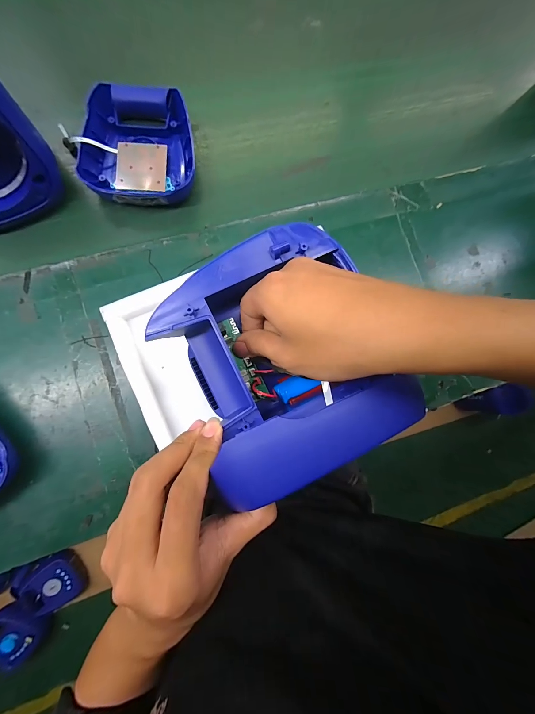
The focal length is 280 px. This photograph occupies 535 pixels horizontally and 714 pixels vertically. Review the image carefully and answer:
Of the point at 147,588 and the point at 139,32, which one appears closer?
the point at 147,588

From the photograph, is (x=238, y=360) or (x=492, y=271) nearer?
(x=238, y=360)

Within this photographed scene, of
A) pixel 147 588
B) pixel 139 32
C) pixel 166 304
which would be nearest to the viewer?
pixel 147 588

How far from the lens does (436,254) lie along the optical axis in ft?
1.68

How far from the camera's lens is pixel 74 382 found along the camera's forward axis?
1.330 ft

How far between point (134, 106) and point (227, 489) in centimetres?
59.6

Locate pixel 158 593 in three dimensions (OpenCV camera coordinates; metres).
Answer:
(-0.059, 0.128, 0.150)

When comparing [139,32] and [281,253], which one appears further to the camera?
[139,32]

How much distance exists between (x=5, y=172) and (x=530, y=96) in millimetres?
1002

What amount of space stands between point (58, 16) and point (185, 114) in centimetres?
22.8

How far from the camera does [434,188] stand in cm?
52.1

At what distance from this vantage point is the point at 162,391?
0.40 meters

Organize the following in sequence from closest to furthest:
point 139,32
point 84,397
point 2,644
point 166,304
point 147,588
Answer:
1. point 147,588
2. point 166,304
3. point 84,397
4. point 139,32
5. point 2,644

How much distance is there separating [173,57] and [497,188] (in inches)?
26.35

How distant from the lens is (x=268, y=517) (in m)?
0.19

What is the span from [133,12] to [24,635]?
1.65 metres

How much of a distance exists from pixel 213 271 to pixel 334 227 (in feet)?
1.16

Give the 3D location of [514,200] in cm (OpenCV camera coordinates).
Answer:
(49.8, -31.6, 55.7)

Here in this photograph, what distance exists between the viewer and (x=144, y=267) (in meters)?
0.44

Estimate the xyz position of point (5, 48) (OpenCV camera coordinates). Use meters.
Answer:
(-0.371, -0.437, 0.392)

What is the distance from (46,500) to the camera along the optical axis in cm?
38.8

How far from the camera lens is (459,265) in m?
0.52

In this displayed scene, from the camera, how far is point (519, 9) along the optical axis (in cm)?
65.0
